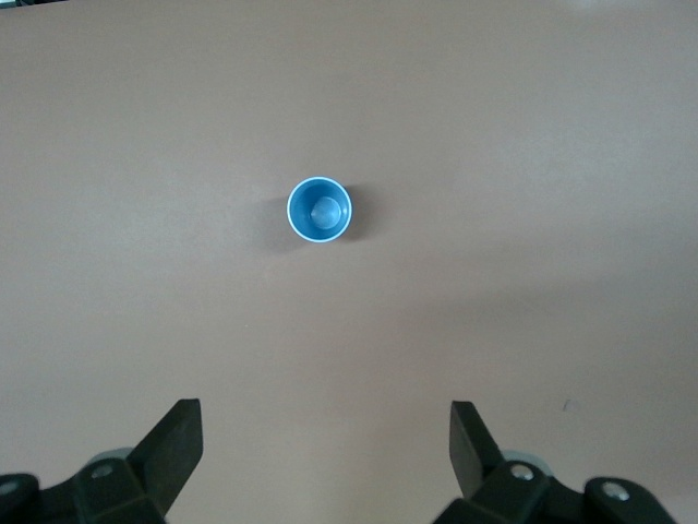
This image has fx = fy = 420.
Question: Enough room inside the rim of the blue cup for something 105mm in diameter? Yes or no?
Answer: No

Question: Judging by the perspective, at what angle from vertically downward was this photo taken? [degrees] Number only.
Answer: 4

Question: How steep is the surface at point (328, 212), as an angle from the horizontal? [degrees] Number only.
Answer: 13

